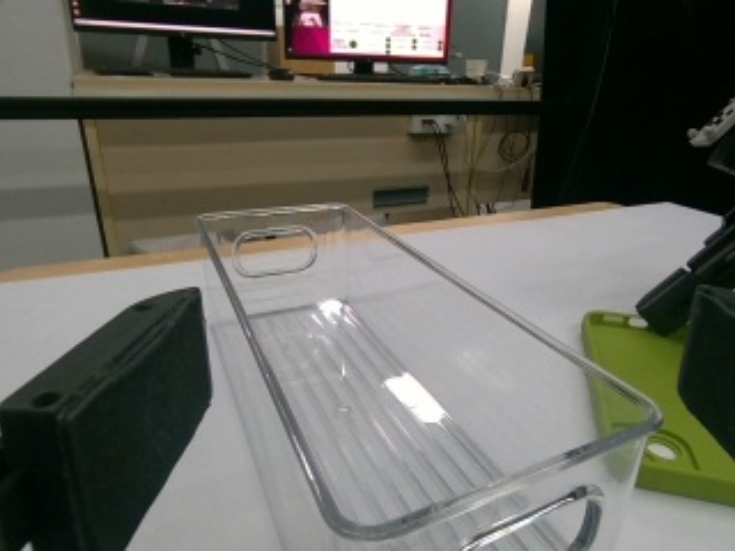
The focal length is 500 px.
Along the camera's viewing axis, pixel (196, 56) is 1.9 meters out.
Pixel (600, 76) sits 1.4 meters from the camera.
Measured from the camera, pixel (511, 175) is 1.8 meters away.
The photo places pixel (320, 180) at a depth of 1.6 meters.
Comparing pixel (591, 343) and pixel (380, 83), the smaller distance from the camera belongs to pixel (591, 343).
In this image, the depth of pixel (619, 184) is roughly 1.5 meters.
